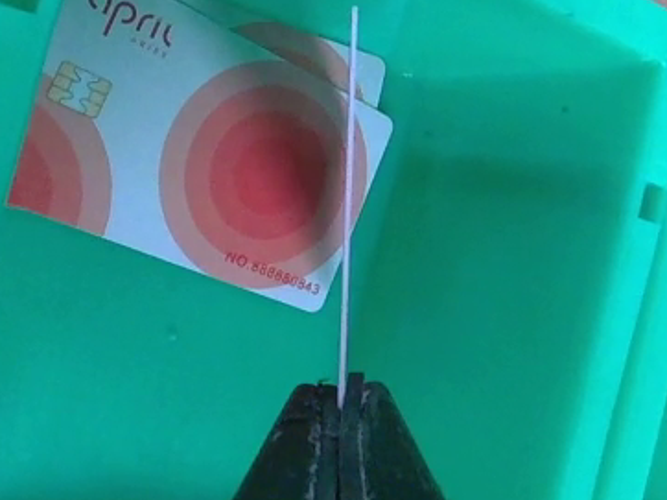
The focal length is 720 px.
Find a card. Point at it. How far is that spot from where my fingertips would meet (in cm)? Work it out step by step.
Where the fingertips would meet: pixel (339, 423), depth ≈ 9.5 cm
Card: pixel (183, 144), depth ≈ 16.2 cm
Ahead = object depth - fingertip depth = 16.2 - 9.5 = 6.7 cm
Right of the fingertips ≈ -3.5 cm
Down from the fingertips ≈ -3.9 cm
Straight-line distance = √(ahead² + right² + down²) = √(6.7² + (-3.5)² + (-3.9)²) = 8.5 cm
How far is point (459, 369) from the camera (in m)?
0.152
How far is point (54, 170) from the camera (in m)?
0.150
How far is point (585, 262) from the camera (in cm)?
13.2
